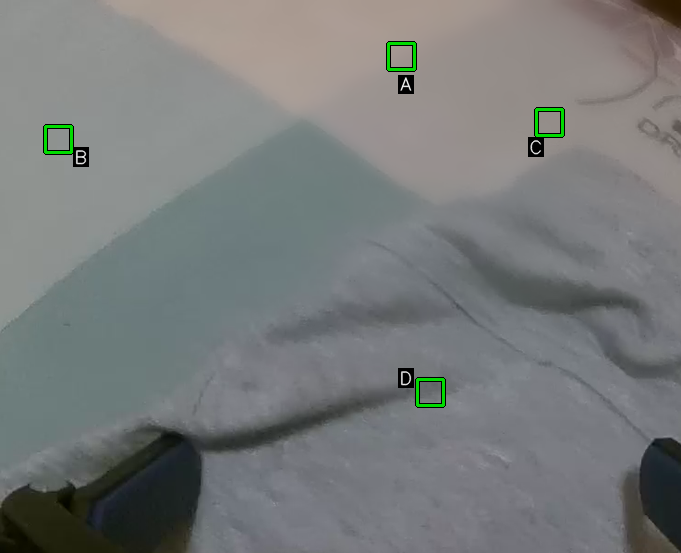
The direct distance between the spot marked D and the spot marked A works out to 18.8cm.
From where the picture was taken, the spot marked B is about 21.6cm away.
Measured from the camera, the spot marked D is 15.8cm away.
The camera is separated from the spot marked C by 28.6cm.
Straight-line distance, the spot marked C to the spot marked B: 20.0cm.
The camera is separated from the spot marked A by 29.7cm.
